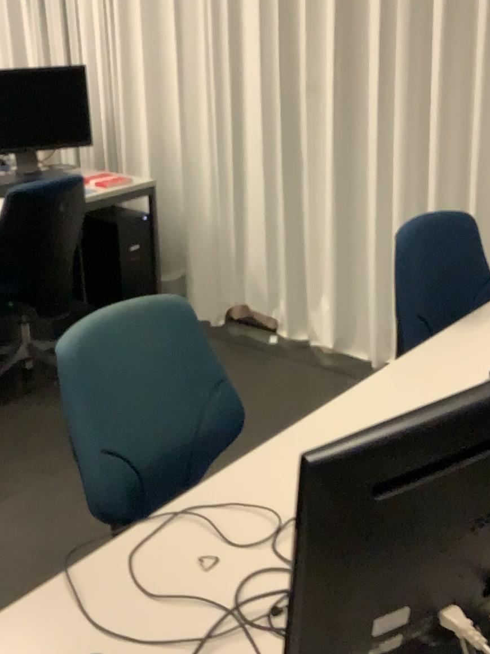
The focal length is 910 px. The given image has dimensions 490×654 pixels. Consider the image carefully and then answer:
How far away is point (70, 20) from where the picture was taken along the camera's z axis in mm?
4298

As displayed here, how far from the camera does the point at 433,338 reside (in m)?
2.25

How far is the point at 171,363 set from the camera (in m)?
1.82

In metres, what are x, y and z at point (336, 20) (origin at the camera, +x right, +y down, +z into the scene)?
(0.35, -1.17, 3.39)

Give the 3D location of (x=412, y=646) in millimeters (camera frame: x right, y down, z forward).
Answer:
(198, 376, 1107)

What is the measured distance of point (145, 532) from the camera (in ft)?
4.61

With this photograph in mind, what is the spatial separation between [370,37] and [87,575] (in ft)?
8.41

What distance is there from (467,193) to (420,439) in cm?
252

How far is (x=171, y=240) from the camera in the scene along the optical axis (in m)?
4.34

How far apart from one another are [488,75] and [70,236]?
165 centimetres

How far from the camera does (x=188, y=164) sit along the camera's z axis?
413 centimetres

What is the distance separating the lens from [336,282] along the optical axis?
12.4 feet

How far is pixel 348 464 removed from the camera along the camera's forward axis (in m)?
0.85

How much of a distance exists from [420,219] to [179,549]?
126cm

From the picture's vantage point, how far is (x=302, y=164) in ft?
12.2

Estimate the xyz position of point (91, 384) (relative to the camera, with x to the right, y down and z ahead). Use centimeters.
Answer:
(-28, 10, 164)

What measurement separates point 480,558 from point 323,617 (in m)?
0.23
